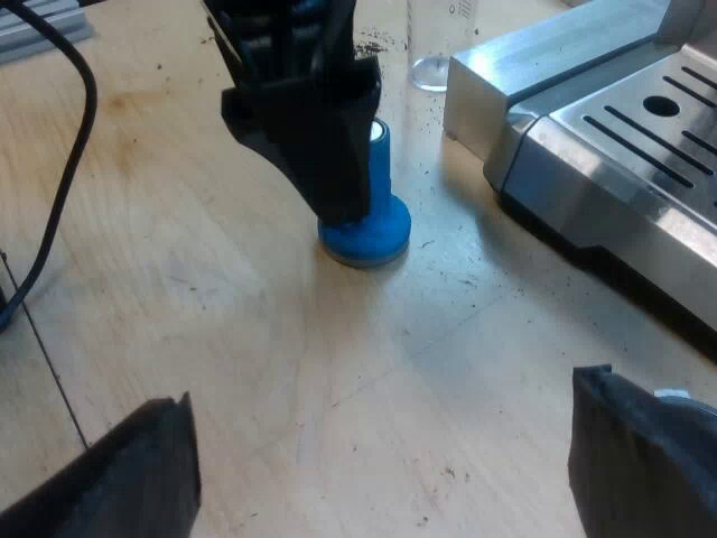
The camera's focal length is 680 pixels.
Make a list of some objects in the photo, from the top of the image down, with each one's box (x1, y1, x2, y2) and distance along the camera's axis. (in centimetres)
- clear measuring glass: [407, 0, 477, 92], 43.4 cm
- silver espresso machine: [444, 0, 717, 330], 35.2 cm

